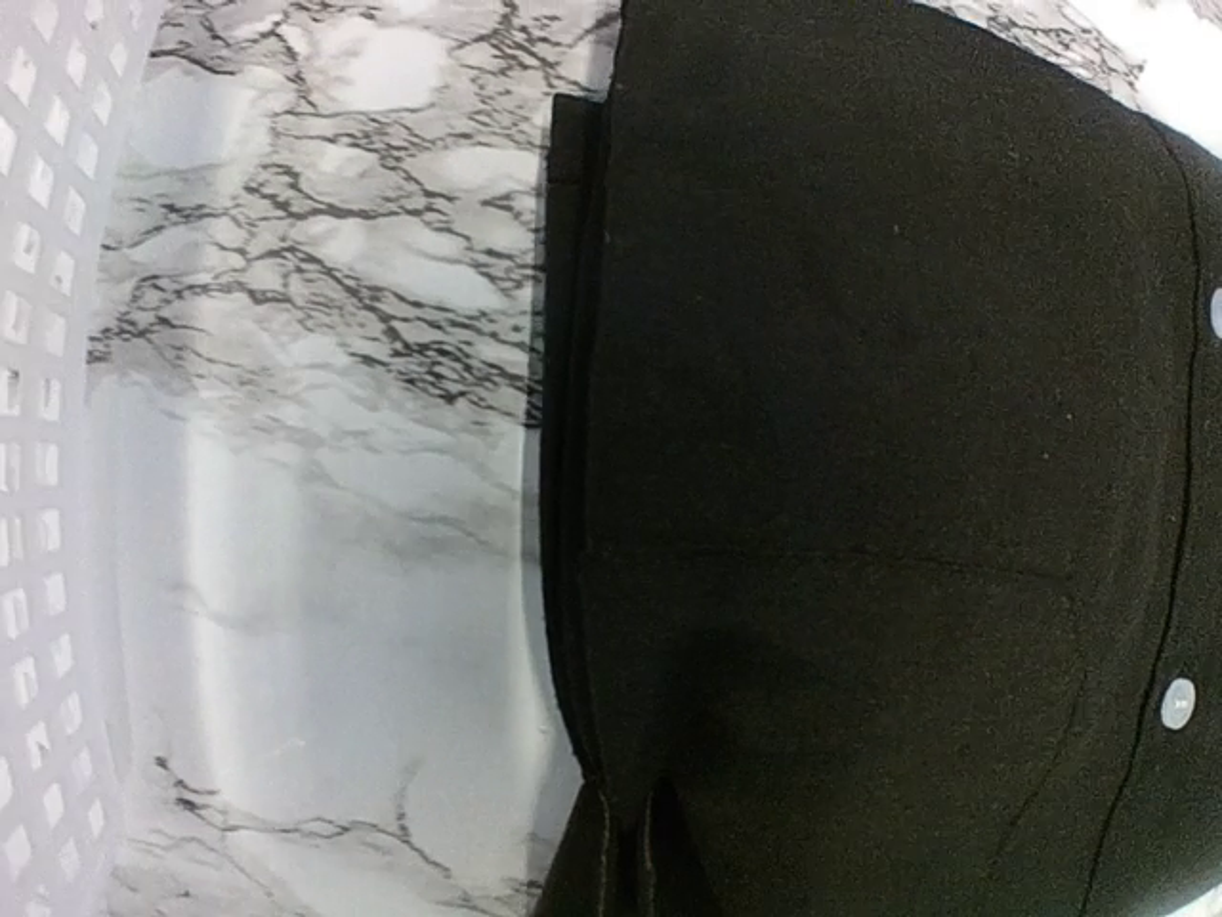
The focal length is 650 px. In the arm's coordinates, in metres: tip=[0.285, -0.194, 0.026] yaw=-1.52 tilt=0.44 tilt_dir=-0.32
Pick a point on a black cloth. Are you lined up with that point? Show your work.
Black cloth: at (881, 482)
Spot straight below the gripper: (620, 781)
Offset right in the picture ≈ 0.053 m
Offset up in the picture ≈ 0.050 m
Picture right, in the arm's axes = (cos(yaw), sin(yaw)) = (cos(-1.52), sin(-1.52)) = (0.051, -0.999)
Picture up, in the arm's axes = (-sin(yaw), cos(yaw)) = (0.999, 0.051)
Move = offset right × picture right + offset up × picture up = 0.053 × (0.051, -0.999) + 0.050 × (0.999, 0.051) = (0.053, -0.050) m
New position = tip + move = (0.285, -0.194) + (0.053, -0.050) = (0.338, -0.244) m
Distance to move = √(0.053² + (-0.050)²) = 0.073 m
Lined up (within 0.02 m)? 0.073 ≥ 0.02, so no
